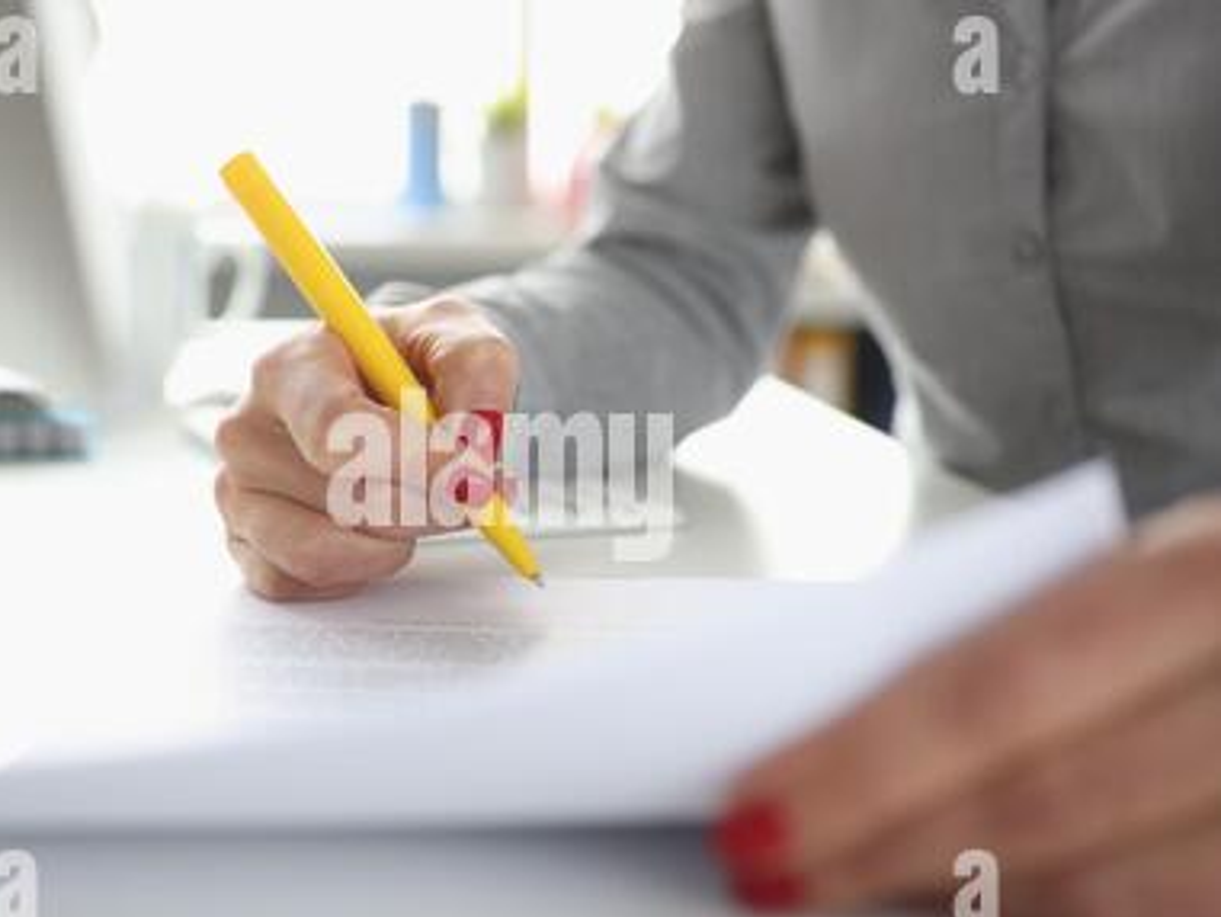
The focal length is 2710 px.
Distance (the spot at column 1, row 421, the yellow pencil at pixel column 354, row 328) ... 251 millimetres
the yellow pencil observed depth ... 678 millimetres
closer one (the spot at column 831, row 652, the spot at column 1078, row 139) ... the spot at column 831, row 652
